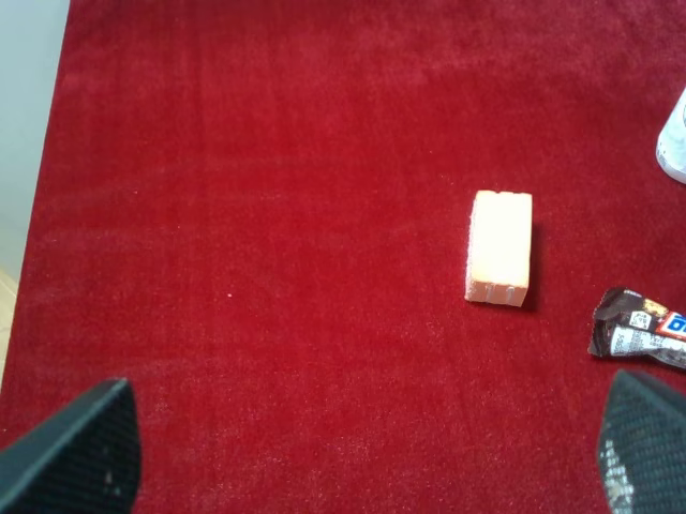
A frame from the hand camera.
How far should the jaws open to grab the pale orange block near (500, 245) (centimeters)? Just the number. Answer: 3.5
What depth would a depth sensor at the camera report for the wrapped chocolate bar near (643, 330) (centimeters)? Just the number. Answer: 35.6
Determine the length of the pale orange block near (500, 245). Give it in centimeters. Just the number. Answer: 7.0
Report the depth value at the pale orange block near (500, 245). Give it in centimeters. Just the number. Answer: 38.3
